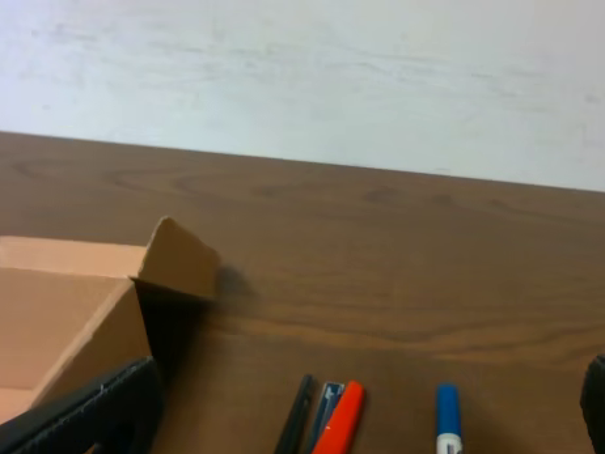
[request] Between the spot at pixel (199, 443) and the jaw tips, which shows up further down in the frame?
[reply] The spot at pixel (199, 443) is further down in the frame.
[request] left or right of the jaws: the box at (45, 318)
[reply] To grasp the box at (45, 318), the jaws have to slide left.
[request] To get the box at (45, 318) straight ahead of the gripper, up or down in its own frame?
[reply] In the end effector's frame, the vertical direction toward the box at (45, 318) is down.
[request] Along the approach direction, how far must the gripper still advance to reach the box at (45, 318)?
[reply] Projected onto the approach axis, the distance from the fingertips to the box at (45, 318) comes to 12.2 cm.
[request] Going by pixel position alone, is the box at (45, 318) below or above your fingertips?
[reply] The box at (45, 318) appears above the fingertips in the photo.
